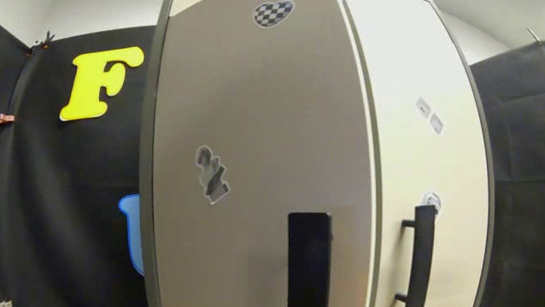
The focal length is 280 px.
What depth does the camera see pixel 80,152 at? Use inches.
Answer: 29.9 inches
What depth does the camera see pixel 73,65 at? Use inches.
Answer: 31.8 inches
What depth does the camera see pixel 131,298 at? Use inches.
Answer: 27.8 inches
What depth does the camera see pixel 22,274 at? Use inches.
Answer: 21.4 inches
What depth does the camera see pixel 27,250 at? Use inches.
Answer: 23.1 inches
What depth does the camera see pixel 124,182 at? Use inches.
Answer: 31.0 inches
